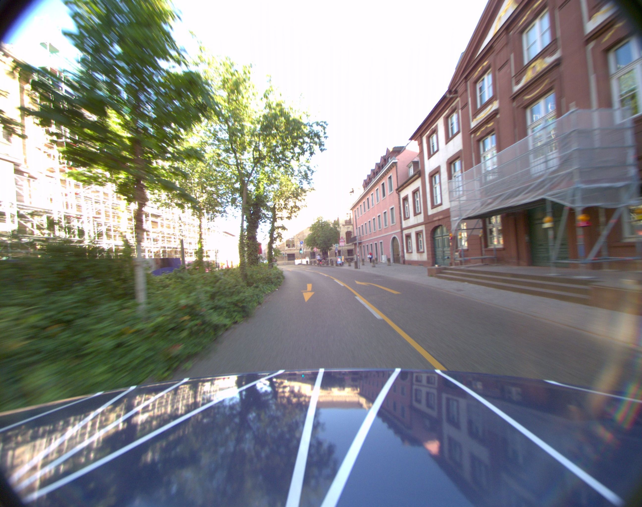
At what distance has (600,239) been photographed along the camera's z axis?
22.9 ft

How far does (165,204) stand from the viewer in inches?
605

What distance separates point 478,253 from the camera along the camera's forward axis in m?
12.3

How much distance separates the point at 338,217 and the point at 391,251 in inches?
1345

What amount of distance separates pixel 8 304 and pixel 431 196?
65.0ft

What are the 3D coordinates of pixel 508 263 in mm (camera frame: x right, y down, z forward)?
(8630, 327, 10453)

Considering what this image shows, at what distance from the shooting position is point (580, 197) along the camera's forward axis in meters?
6.45

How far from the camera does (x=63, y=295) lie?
457 centimetres

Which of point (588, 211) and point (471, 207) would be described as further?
point (471, 207)

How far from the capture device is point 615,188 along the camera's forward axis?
592cm

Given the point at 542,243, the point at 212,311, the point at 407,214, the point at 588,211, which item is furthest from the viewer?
the point at 407,214

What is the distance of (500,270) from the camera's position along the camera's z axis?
9817mm

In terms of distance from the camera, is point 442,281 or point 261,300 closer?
point 261,300

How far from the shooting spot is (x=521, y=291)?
23.3ft

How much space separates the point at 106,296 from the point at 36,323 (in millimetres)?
1891

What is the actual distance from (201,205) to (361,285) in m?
13.3

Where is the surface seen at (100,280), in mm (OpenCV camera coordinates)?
(-4488, 489, 4569)

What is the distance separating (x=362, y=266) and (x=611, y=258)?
2119 cm

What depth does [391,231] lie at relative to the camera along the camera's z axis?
26.6 meters

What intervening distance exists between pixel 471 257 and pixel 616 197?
22.0 ft

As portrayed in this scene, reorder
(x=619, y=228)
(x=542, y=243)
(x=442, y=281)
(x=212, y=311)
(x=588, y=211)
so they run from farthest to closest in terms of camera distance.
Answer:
(x=442, y=281) → (x=542, y=243) → (x=619, y=228) → (x=588, y=211) → (x=212, y=311)

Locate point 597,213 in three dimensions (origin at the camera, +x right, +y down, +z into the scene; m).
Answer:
(8.52, -1.32, 6.98)

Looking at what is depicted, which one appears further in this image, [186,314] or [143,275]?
[143,275]
